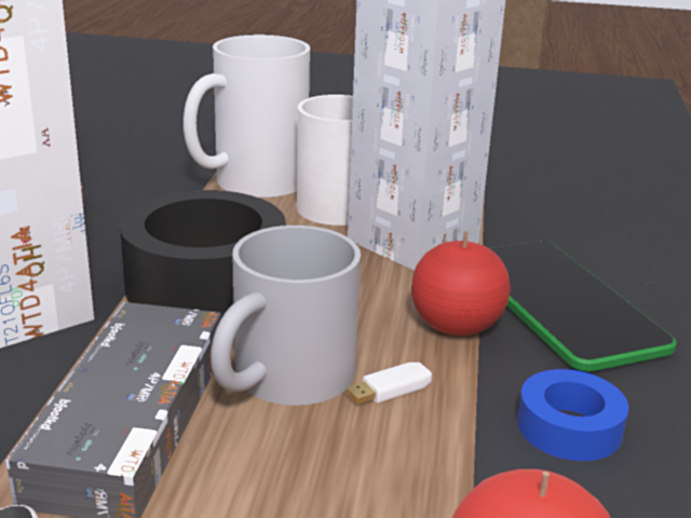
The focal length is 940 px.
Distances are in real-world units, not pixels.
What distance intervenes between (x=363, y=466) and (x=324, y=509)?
0.04m

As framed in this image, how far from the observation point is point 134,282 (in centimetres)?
59.0

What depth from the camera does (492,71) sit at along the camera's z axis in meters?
0.64

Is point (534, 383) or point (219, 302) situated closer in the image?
point (534, 383)

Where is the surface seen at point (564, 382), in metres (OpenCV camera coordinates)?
(0.120, 0.068, 0.516)

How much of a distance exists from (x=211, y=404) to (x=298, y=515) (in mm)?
100

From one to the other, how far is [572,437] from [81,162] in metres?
0.53

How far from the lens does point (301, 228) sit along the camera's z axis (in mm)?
541

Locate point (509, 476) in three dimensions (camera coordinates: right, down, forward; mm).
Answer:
(65, 87, 376)

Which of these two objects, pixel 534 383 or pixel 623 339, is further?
pixel 623 339

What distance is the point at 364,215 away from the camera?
681 mm

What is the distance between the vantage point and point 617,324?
591mm

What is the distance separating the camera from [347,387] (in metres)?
0.52

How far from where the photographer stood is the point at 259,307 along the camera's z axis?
1.594 ft

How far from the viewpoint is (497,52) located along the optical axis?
25.15 inches

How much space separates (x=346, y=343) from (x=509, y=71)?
2.335 feet
